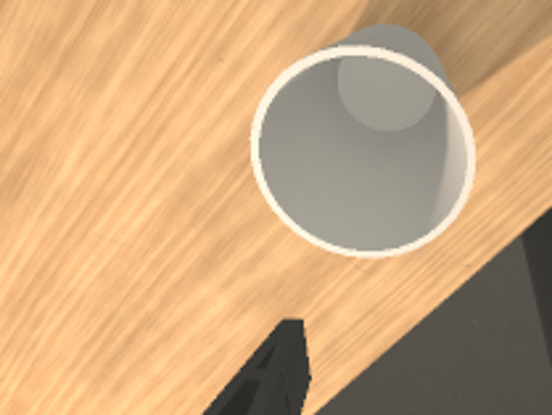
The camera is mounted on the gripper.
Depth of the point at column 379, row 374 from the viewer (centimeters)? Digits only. 161.3
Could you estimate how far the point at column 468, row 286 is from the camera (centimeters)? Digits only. 141.7
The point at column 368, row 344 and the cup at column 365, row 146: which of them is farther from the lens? point at column 368, row 344
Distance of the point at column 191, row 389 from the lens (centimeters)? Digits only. 43.0
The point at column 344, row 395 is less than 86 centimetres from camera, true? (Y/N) N.
